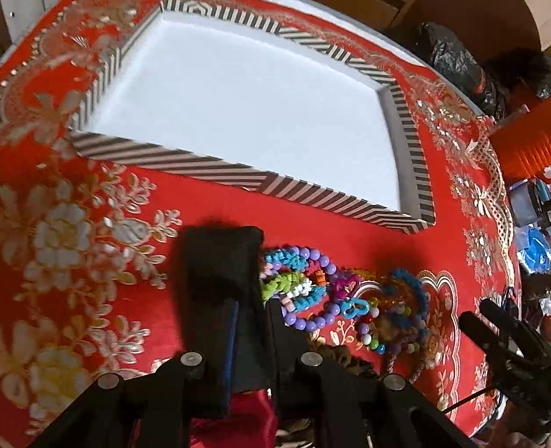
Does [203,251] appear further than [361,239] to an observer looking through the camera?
No

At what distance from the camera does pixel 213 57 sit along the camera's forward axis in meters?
0.251

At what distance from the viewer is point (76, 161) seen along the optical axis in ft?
0.542

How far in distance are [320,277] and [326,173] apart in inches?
4.00

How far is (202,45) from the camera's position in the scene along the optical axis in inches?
9.89

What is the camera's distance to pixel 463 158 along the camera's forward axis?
0.422 metres

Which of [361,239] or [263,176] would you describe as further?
[361,239]

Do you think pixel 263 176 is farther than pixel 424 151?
No

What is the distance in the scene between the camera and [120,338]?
0.468 ft

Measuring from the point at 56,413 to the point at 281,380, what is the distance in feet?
0.566

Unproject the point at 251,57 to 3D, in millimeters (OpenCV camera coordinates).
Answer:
(-24, -194, 271)

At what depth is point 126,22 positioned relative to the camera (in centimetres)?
23.1

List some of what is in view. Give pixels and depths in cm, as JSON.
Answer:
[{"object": "black pouch", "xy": [218, 259], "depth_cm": 16.3}, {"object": "striped tray", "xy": [235, 171], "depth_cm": 18.3}]

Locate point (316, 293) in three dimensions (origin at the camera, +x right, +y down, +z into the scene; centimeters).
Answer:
(3.2, 5.2, 20.0)

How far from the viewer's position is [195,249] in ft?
0.550

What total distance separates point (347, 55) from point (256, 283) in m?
0.315

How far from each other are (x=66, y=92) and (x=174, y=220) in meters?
0.177

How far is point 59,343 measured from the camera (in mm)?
123
